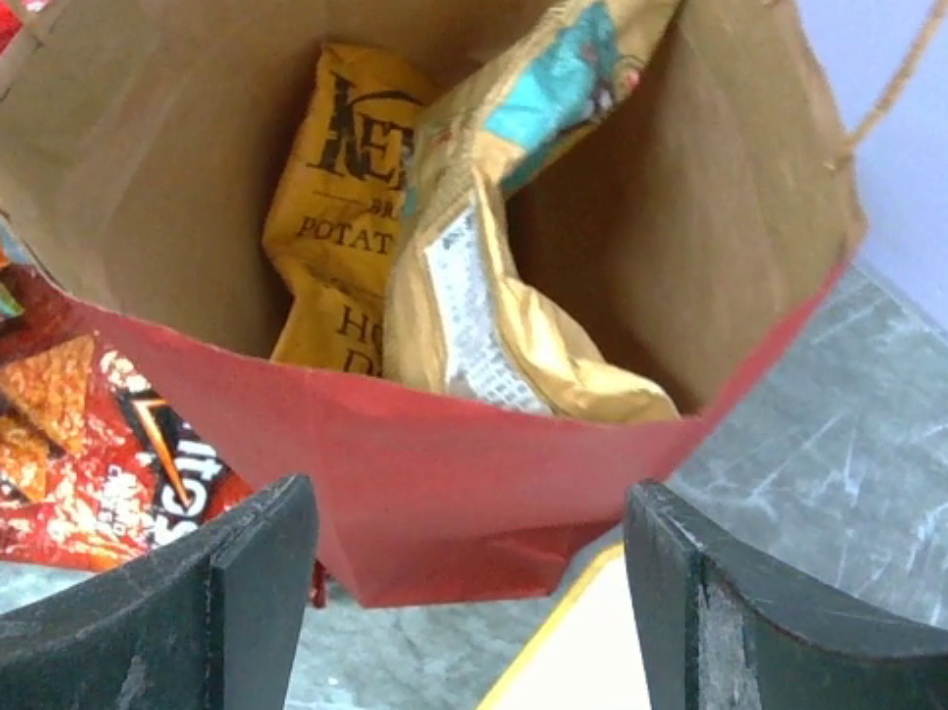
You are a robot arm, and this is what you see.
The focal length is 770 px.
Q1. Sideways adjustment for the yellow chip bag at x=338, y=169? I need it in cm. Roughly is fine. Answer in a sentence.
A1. Compared with the fingertips, the yellow chip bag at x=338, y=169 sits off to the side by 9 cm left.

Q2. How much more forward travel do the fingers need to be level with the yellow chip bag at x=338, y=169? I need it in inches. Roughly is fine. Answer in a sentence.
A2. To be level with the yellow chip bag at x=338, y=169, the gripper must still advance 11 in.

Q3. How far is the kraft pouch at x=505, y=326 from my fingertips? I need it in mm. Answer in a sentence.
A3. The kraft pouch at x=505, y=326 is located 96 mm from the end effector's fingertips.

